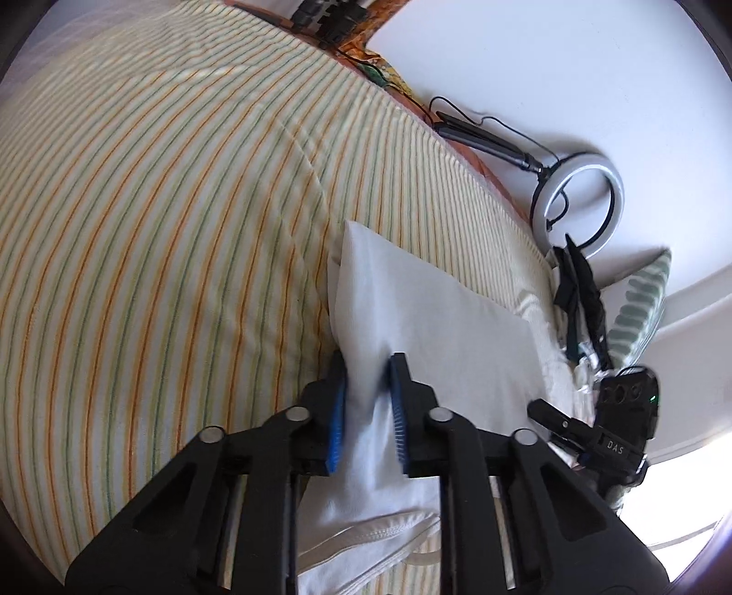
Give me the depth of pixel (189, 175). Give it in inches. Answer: Approximately 4.0 inches.
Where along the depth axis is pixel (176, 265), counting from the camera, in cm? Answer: Approximately 9.0 centimetres.
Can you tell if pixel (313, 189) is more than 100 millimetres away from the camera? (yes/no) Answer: Yes.
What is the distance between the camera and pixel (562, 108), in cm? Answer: Approximately 29.5 centimetres.
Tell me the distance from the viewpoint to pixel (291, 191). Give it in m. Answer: Approximately 0.137 metres.
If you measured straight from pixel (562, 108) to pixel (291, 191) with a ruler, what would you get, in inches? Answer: Approximately 17.9 inches.
